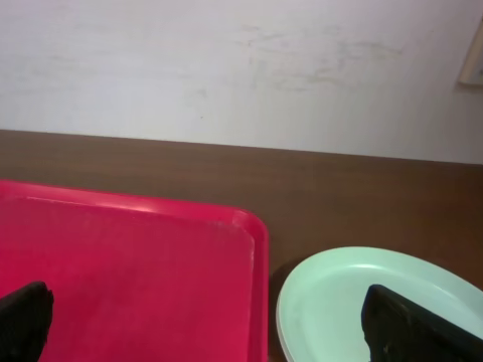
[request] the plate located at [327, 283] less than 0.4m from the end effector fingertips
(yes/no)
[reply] yes
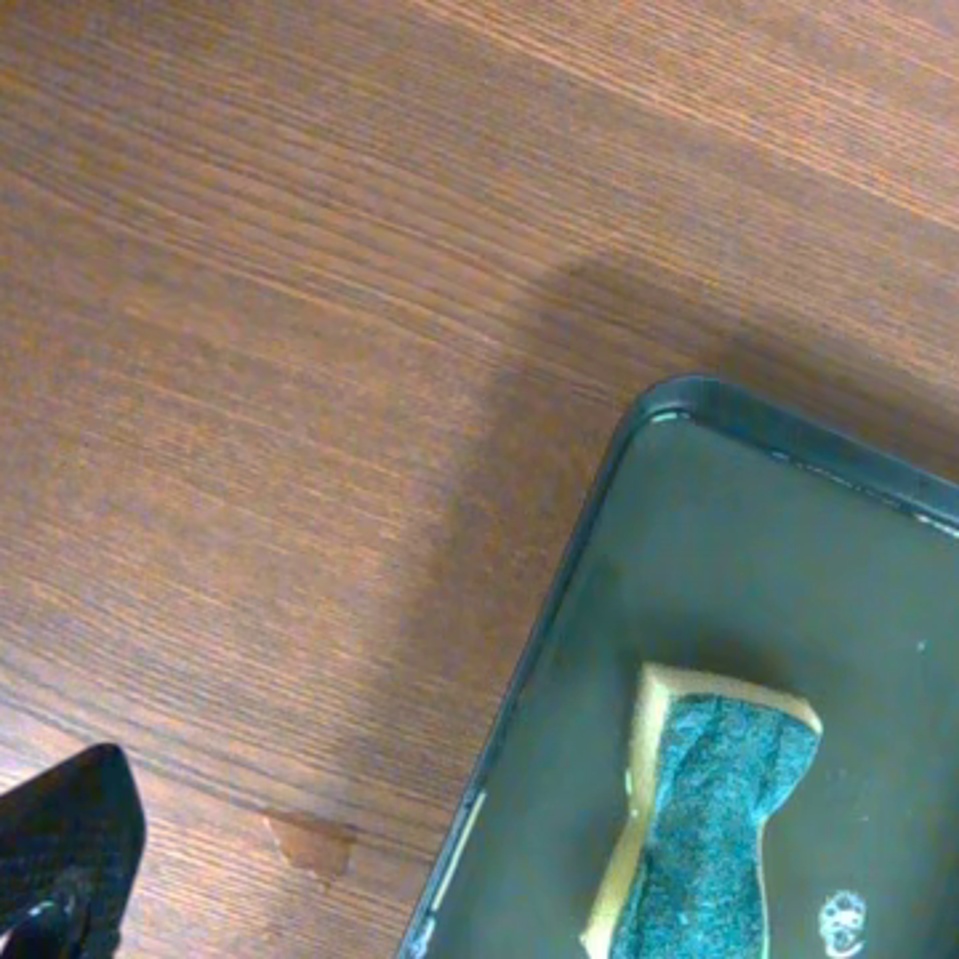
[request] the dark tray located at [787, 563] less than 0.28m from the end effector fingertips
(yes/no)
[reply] yes
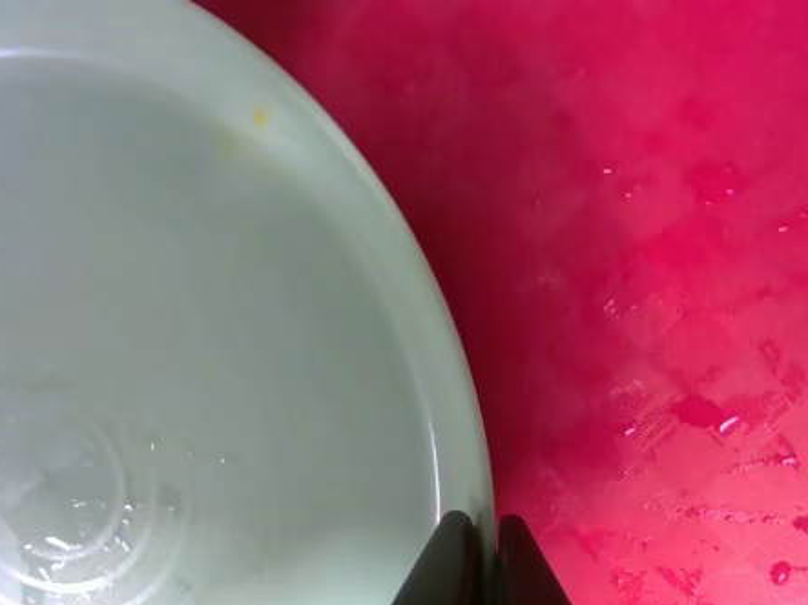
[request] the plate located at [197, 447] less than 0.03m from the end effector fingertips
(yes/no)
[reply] no
